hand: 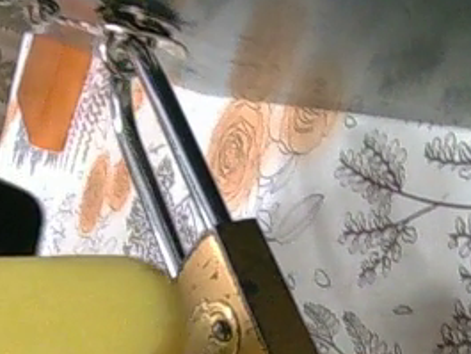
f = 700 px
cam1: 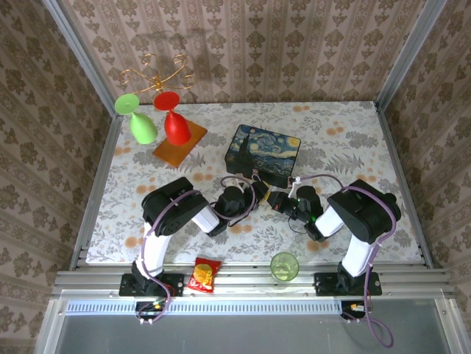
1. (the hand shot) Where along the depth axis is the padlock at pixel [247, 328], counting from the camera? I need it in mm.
91 mm.
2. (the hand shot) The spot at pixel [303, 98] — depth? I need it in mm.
151 mm.
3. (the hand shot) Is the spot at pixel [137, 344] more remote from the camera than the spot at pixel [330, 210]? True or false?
False.
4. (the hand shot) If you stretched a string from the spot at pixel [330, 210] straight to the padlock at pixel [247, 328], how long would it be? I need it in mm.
72 mm.
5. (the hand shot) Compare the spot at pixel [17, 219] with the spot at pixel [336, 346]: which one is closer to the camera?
The spot at pixel [336, 346].
